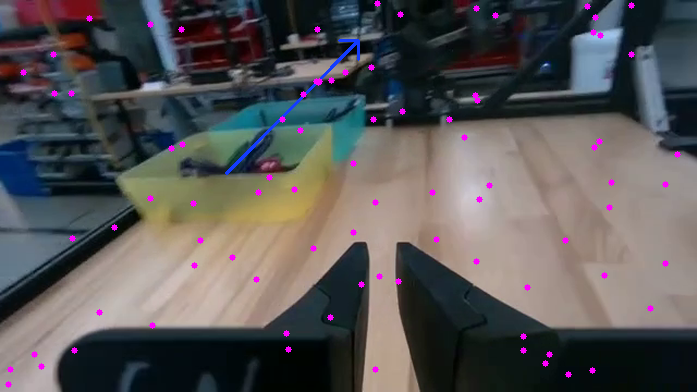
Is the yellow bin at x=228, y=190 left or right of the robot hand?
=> Left
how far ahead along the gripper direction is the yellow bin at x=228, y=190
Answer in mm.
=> Around 303 mm
